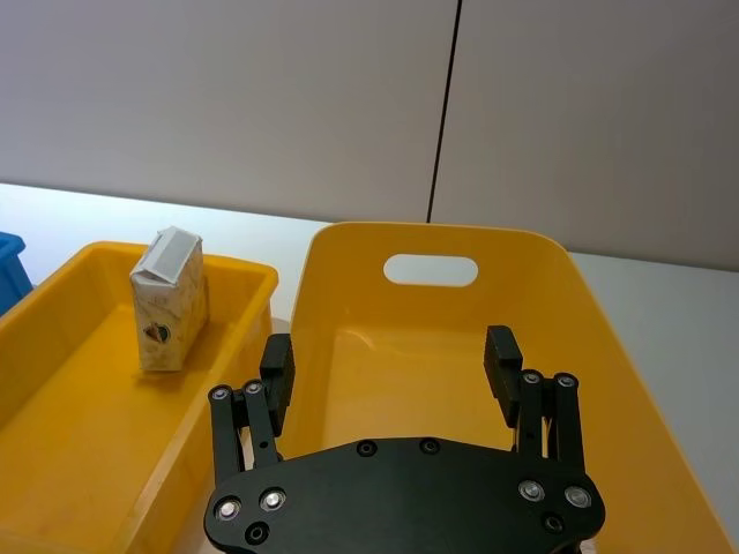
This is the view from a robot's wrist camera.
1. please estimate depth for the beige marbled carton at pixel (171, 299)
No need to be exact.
around 0.31 meters
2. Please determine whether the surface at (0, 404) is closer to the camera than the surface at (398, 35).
yes
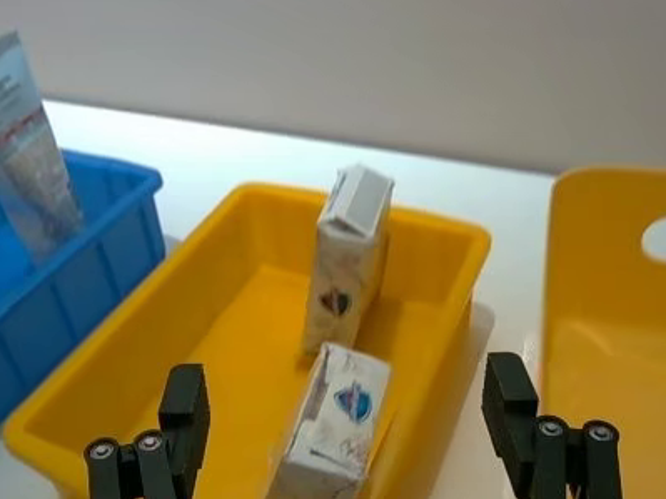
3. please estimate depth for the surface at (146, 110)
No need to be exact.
around 0.69 meters
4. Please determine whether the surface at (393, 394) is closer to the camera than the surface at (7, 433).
no
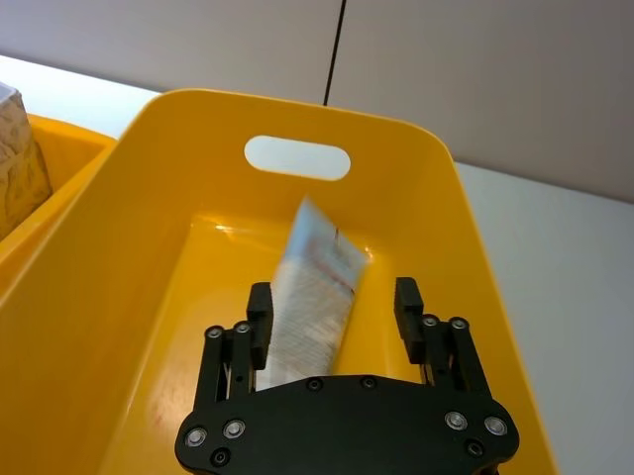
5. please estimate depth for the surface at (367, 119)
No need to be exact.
around 0.25 meters
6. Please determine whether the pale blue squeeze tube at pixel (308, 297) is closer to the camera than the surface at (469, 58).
yes
